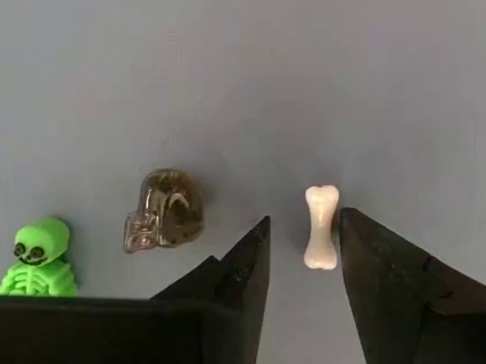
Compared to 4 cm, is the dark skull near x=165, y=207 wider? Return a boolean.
false
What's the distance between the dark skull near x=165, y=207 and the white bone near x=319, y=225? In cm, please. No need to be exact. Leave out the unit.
4
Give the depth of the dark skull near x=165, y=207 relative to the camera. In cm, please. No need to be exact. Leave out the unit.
10
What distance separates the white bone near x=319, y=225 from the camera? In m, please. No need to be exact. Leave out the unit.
0.11
